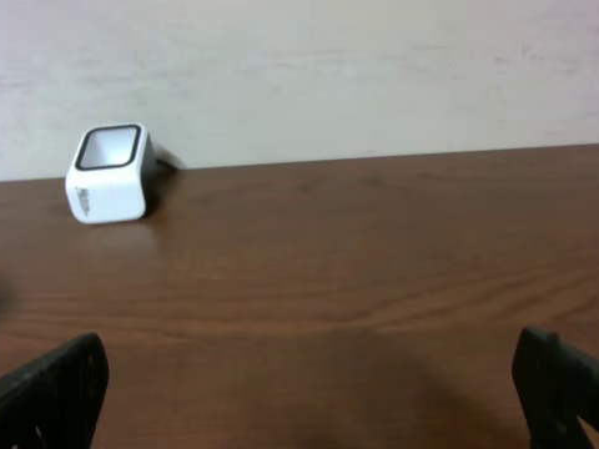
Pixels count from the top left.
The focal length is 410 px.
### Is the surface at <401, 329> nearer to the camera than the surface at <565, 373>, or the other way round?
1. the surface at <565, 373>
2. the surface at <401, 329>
1. the surface at <565, 373>

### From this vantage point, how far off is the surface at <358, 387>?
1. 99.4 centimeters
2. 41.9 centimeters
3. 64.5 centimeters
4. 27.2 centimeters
4. 27.2 centimeters

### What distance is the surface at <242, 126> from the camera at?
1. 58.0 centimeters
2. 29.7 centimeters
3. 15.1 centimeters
1. 58.0 centimeters

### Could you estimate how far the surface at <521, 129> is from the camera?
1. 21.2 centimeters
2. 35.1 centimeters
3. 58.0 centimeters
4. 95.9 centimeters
3. 58.0 centimeters

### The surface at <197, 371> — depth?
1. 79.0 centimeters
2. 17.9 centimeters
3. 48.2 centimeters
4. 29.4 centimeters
4. 29.4 centimeters

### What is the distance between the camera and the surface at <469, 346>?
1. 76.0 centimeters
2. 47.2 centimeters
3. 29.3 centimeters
3. 29.3 centimeters

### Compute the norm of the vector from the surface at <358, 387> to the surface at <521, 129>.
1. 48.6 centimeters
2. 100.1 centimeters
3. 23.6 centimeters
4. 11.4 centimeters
1. 48.6 centimeters

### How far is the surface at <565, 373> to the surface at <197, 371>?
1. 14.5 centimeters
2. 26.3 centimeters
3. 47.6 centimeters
2. 26.3 centimeters

